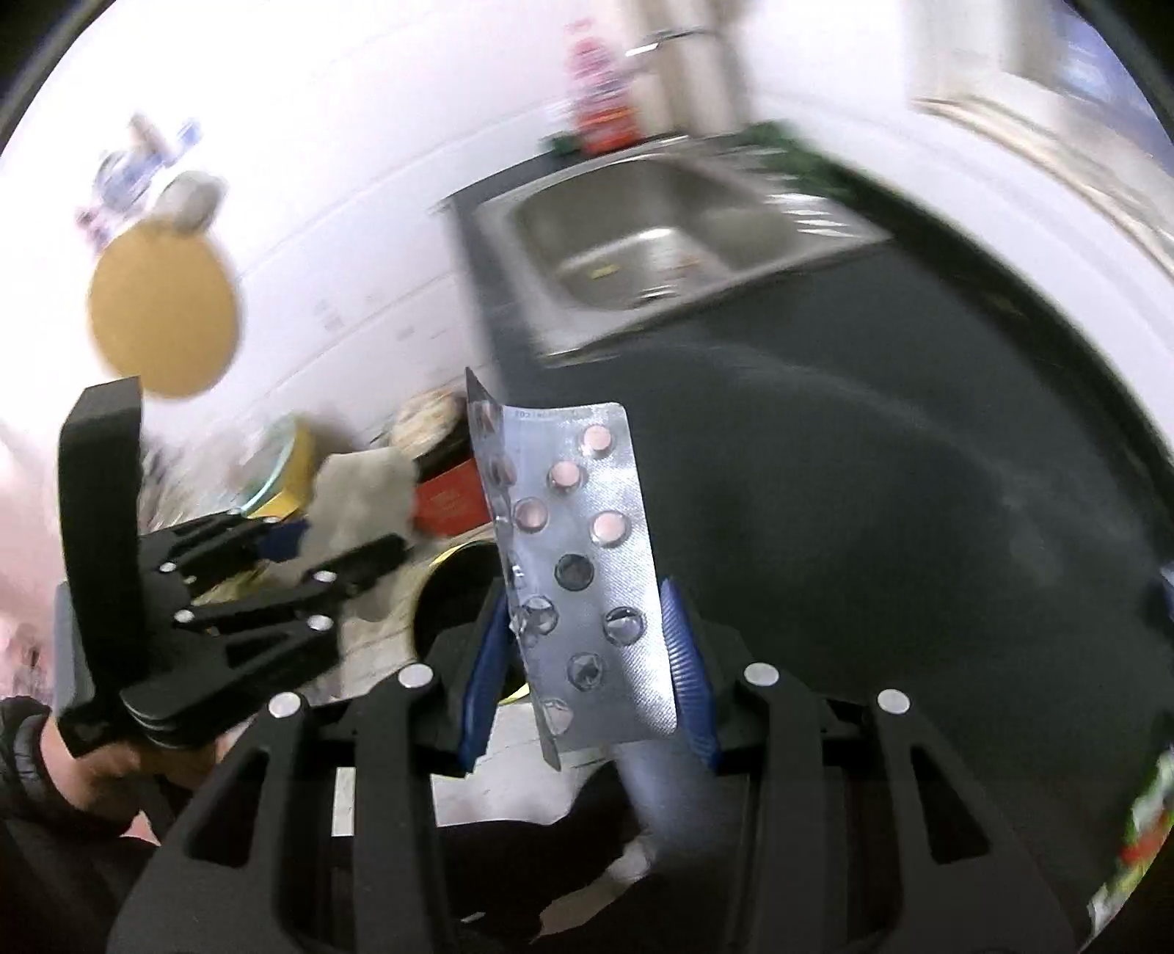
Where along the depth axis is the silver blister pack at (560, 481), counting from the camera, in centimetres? The silver blister pack at (560, 481) sits about 13 centimetres away.
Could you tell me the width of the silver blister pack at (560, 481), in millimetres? Around 41 millimetres, I'd say.
